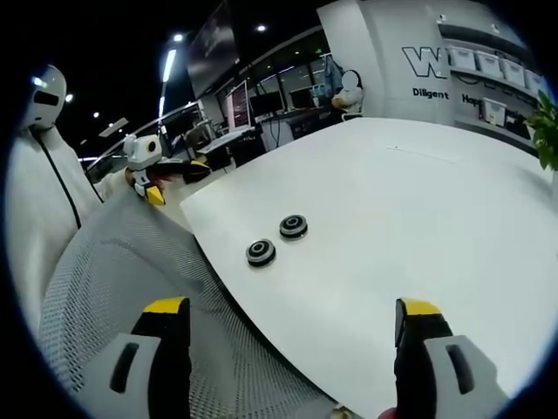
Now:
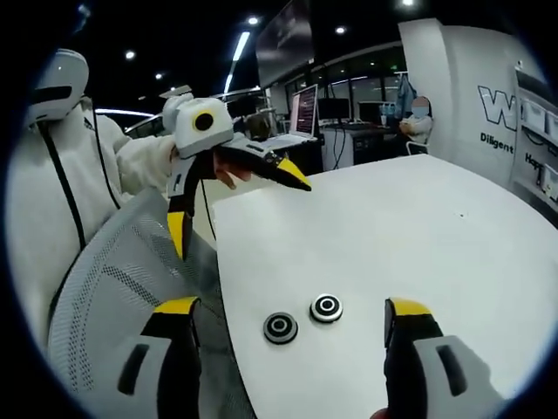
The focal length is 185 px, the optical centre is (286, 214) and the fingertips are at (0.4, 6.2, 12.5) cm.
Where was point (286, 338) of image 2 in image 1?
[265, 256]
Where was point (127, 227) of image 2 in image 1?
[114, 212]
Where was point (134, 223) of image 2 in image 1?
[119, 210]
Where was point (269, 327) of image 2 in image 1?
[250, 251]
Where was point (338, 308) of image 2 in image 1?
[302, 222]
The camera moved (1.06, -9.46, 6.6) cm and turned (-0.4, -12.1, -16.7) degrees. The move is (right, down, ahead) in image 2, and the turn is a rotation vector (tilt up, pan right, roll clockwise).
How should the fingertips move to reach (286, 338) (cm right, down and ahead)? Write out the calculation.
Match in image 1: (265, 256)
Lens distortion: too large to triangulate
Depth ≈ 18.4 cm
Right of the camera ≈ -0.1 cm
Down from the camera ≈ 14.6 cm
Offset = (right, down, depth) − fingertips = (-0.1, 14.6, 18.4) − (0.4, 6.2, 12.5) = (-0.5, 8.4, 5.9) cm
Between the fingers? no
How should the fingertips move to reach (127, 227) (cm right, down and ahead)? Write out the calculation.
Match in image 1: (114, 212)
Lens distortion: too large to triangulate
Depth ≈ 18.1 cm
Right of the camera ≈ -21.5 cm
Down from the camera ≈ 1.8 cm
Offset = (right, down, depth) − fingertips = (-21.5, 1.8, 18.1) − (0.4, 6.2, 12.5) = (-21.9, -4.4, 5.6) cm
Between the fingers? no
